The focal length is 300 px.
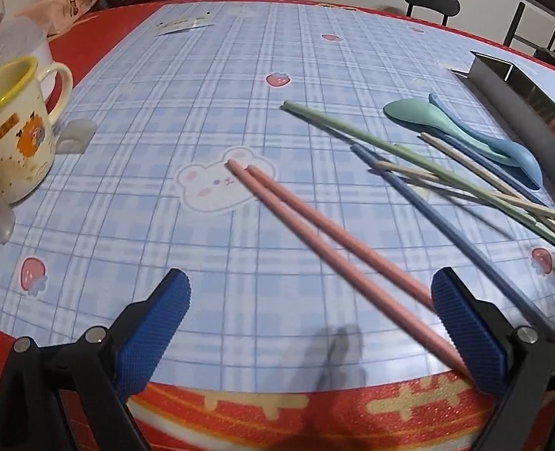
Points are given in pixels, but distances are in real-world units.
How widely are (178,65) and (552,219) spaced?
1.343 feet

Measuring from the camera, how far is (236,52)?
31.3cm

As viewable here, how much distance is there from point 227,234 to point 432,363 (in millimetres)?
136

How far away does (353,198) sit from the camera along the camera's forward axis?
0.195 meters

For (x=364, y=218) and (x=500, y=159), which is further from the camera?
(x=500, y=159)

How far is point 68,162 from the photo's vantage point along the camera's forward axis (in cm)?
20.2

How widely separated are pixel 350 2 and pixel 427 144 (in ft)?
3.942

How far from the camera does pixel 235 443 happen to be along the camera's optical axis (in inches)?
4.40

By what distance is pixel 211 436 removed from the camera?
11.3 centimetres

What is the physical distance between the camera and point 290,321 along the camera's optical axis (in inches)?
5.83

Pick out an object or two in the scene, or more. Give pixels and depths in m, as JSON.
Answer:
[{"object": "checked desk", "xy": [194, 119], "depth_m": 0.235}]

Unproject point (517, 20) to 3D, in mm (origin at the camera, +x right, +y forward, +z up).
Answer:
(1232, 915, 1035)

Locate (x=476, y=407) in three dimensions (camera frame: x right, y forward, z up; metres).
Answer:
(0.102, 0.115, -0.104)

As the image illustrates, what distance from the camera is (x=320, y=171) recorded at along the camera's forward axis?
0.680 ft

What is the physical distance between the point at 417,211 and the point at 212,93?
0.676ft

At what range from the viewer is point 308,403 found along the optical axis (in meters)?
0.125

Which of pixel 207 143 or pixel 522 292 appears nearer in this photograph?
pixel 522 292

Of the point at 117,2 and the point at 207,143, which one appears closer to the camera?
the point at 207,143
